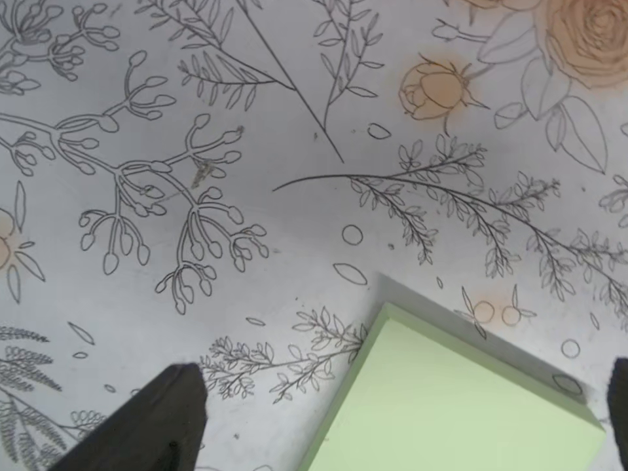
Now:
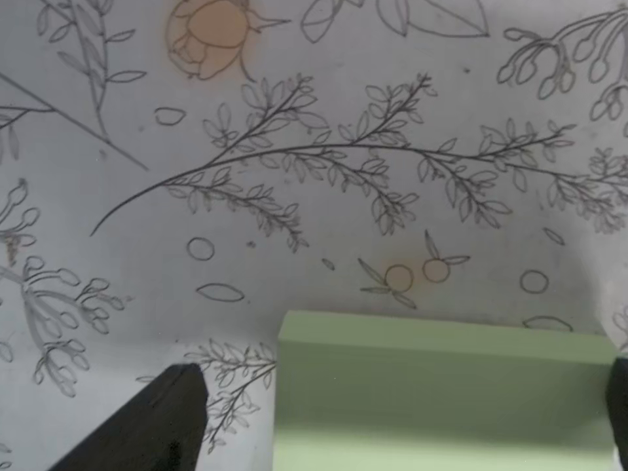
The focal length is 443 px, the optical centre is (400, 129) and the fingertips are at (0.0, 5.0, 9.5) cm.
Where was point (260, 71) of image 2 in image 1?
[455, 130]
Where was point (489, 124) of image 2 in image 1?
[583, 229]
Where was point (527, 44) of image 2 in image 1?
[624, 189]
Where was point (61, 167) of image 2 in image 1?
[278, 131]
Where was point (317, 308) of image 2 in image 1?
[415, 313]
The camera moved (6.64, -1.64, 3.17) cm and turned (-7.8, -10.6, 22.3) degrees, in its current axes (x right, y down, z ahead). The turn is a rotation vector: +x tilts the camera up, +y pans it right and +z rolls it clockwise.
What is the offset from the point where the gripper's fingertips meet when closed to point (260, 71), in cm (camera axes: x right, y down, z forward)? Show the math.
Same point in image 1: (455, 130)
Lens distortion: small
Without the rotation = (455, 130) rotated by (7.8, 10.6, -22.3) degrees = (524, 31)
Shift in x = 524 - 260 = 264 px
Pixels from centre = 524 - 400 = 124 px
Depth = (focal length * move right - pixels from centre * move ahead) / shift = (443 * 6.64 - 124 * 3.17) / 264 = (2941.52 - 393.08) / 264 = 2548.44 / 264 = 9.7 cm
Right of the camera = (x - centre x) * depth / focal length = (260 - 400) * 9.7 / 443 = -3.1 cm
Down from the camera = (y - centre y) * depth / focal length = (71 - 129) * 9.7 / 443 = -1.3 cm
Offset = (right, down, depth) - fingertips = (-3.1, -1.3, 9.7) - (0.0, 5.0, 9.5) = (-3.1, -6.3, 0.2) cm
Between the fingers? no
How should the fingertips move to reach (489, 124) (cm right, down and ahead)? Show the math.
Same point in image 1: (583, 229)
Lens distortion: small
Without the rotation = (583, 229) rotated by (7.8, 10.6, -22.3) degrees = (699, 75)
Shift in x = 699 - 489 = 210 px
Pixels from centre = 699 - 400 = 299 px
Depth = (focal length * move right - pixels from centre * move ahead) / shift = (443 * 6.64 - 299 * 3.17) / 210 = (2941.52 - 947.83) / 210 = 1993.69 / 210 = 9.5 cm
Right of the camera = (x - centre x) * depth / focal length = (489 - 400) * 9.5 / 443 = 1.9 cm
Down from the camera = (y - centre y) * depth / focal length = (124 - 129) * 9.5 / 443 = -0.1 cm
Offset = (right, down, depth) - fingertips = (1.9, -0.1, 9.5) - (0.0, 5.0, 9.5) = (1.9, -5.1, 0.0) cm
Between the fingers? no
